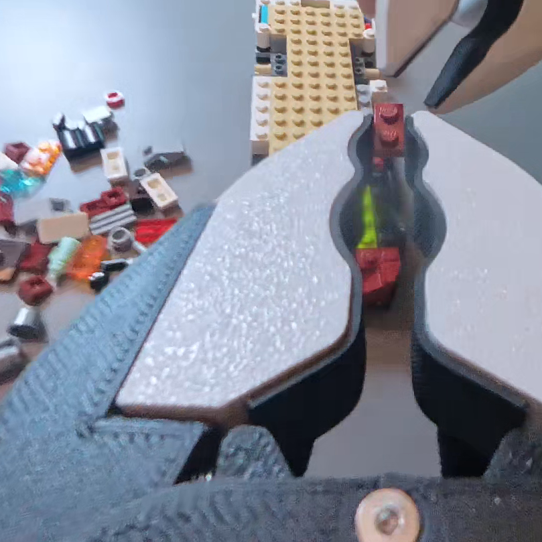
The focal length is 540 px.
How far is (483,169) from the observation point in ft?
0.32

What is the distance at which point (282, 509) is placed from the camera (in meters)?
0.06

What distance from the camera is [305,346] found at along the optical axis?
0.245 ft

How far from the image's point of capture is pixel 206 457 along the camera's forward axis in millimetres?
70

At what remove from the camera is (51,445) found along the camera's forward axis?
7.1cm

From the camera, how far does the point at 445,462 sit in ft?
0.62

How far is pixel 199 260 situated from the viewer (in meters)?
0.09

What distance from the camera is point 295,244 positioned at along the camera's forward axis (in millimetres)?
89

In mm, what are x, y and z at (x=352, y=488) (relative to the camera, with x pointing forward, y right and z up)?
(58, 9, -20)

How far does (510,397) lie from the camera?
0.07 m
